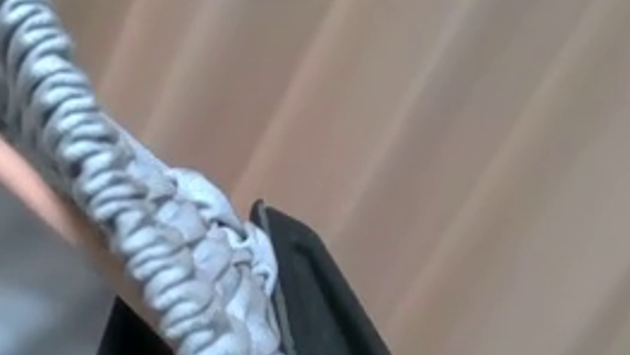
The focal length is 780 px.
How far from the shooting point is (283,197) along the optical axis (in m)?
0.599

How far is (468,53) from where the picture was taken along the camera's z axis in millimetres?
574

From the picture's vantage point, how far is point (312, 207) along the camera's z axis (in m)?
0.604

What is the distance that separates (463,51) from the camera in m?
0.574

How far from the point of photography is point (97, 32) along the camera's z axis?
1.839 feet

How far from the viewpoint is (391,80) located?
57.8 cm
